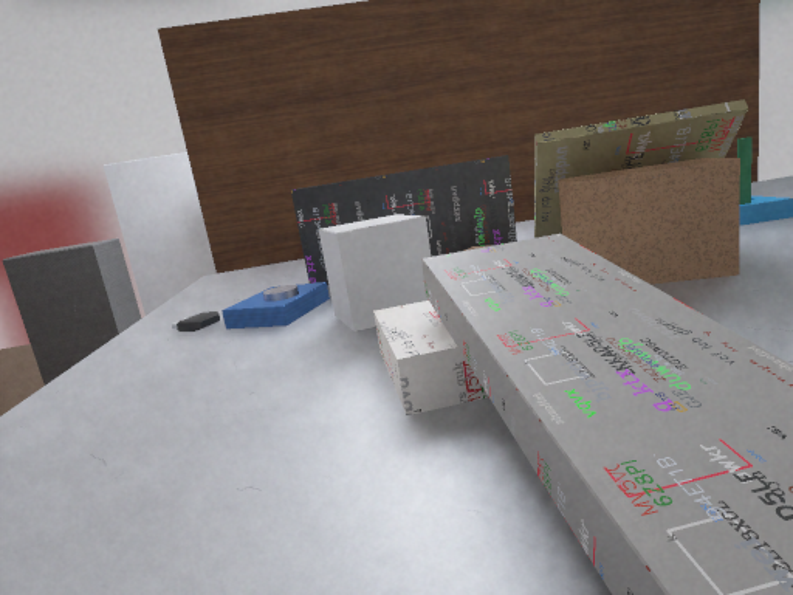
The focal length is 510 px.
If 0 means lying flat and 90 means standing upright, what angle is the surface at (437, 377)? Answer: 90°
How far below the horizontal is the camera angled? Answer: 13°
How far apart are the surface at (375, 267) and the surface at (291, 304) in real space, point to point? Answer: 93 millimeters
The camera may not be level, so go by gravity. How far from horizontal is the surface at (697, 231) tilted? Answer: 90°
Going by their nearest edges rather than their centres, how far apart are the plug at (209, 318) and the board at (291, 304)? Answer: 21 millimeters
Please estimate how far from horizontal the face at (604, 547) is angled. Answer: 90°
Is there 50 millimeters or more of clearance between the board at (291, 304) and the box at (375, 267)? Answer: no
